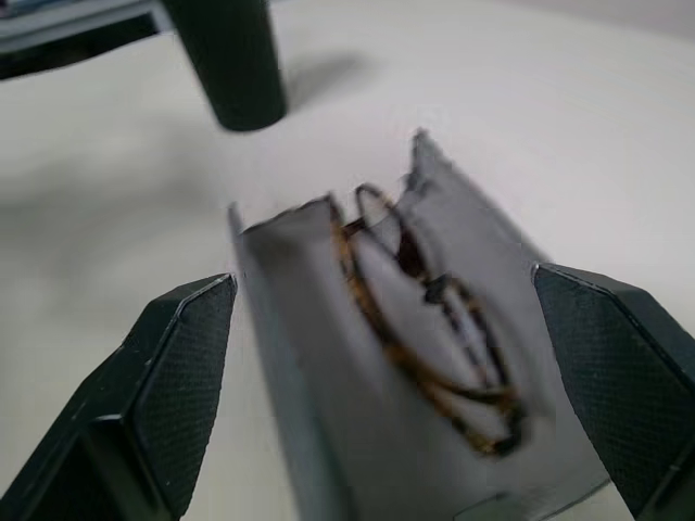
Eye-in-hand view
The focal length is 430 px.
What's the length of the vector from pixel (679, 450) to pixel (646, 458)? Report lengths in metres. 0.006 m.
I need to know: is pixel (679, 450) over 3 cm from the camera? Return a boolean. True
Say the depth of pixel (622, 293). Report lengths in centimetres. 7.5 cm.
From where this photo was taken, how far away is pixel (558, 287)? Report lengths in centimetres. 9.1 cm.
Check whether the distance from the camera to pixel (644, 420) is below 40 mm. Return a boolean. False
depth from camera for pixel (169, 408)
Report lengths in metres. 0.066 m.
